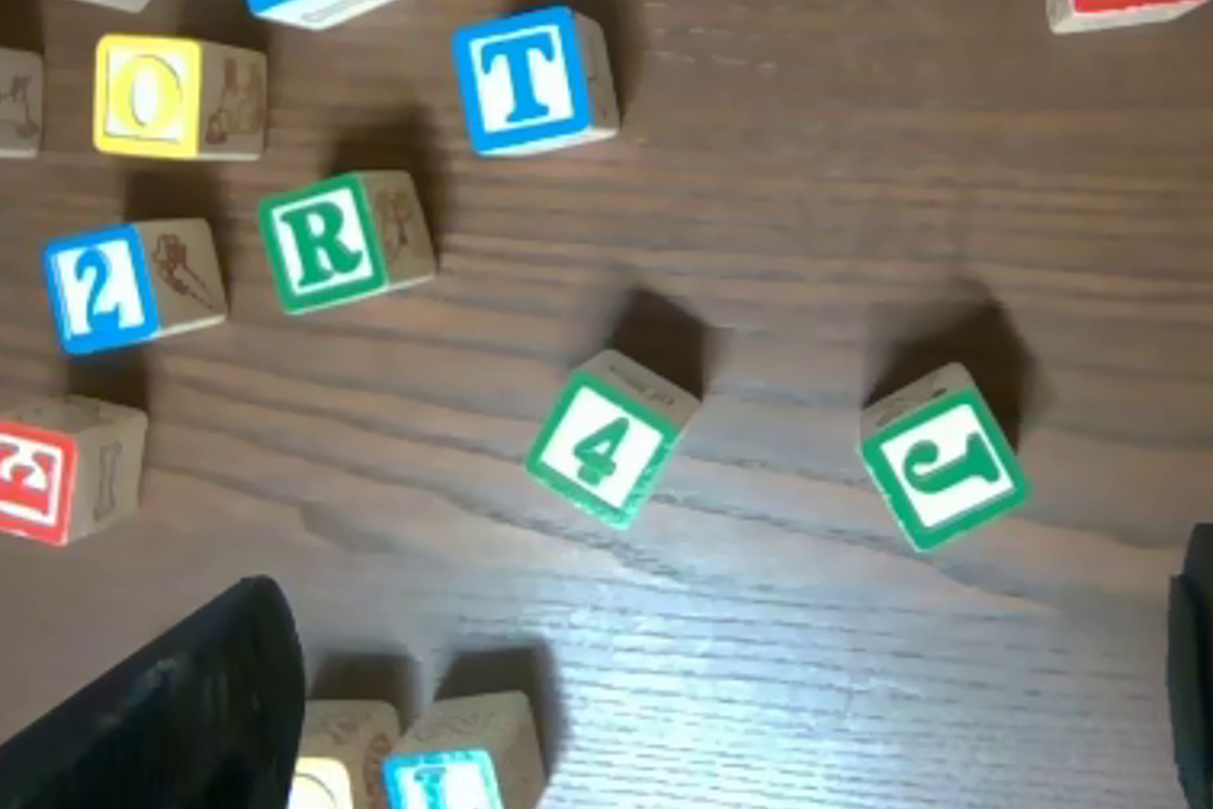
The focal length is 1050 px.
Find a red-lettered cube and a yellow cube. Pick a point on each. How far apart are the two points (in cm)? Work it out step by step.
Red-lettered cube: pixel (62, 444), depth ≈ 27.6 cm
Yellow cube: pixel (178, 85), depth ≈ 26.2 cm
Offset in the image plane ≈ 10.1 cm
Depth offset = 27.6 - 26.2 = 1.4 cm
Distance = √(offset in the image plane² + depth offset²) = √(10.1² + 1.4²) = 10.2 cm
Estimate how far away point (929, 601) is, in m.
0.271
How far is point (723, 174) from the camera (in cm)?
27.1
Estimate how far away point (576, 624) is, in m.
0.288
